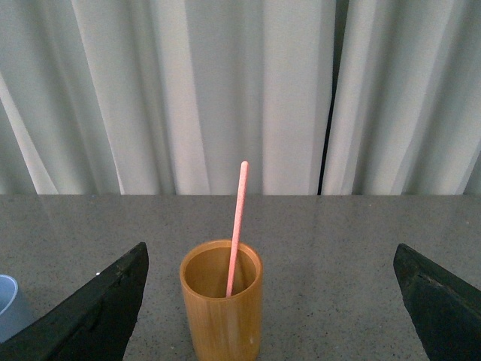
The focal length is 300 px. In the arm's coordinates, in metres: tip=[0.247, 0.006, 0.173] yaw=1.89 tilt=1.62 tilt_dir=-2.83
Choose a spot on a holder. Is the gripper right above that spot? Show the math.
Holder: at (222, 316)
Where the gripper would land: below the image
Offset right in the image ≈ -0.029 m
Offset up in the image ≈ 0.109 m
Image right, in the arm's axes = (cos(yaw), sin(yaw)) = (cos(1.89), sin(1.89)) = (-0.314, 0.949)
Image up, in the arm's axes = (-sin(yaw), cos(yaw)) = (-0.949, -0.314)
Move = offset right × image right + offset up × image up = -0.029 × (-0.314, 0.949) + 0.109 × (-0.949, -0.314) = (-0.094, -0.062) m
Target = tip + move = (0.247, 0.006) + (-0.094, -0.062) = (0.153, -0.056) m
Distance to move = √((-0.094)² + (-0.062)²) = 0.113 m
Lined up (within 0.02 m)? 0.113 ≥ 0.02, so no
